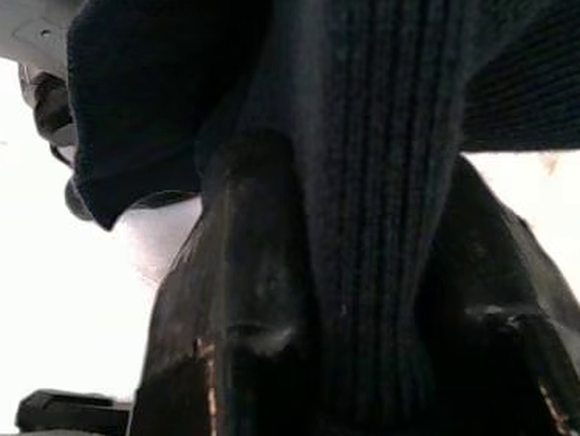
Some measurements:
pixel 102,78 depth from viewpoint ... 10.2 cm
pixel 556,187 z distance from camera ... 79.6 cm
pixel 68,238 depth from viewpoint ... 77.4 cm
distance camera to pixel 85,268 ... 76.4 cm
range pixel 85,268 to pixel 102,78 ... 70.2 cm
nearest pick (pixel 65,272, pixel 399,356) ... Pixel 399,356
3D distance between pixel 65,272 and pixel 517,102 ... 75.4 cm
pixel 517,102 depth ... 7.7 cm
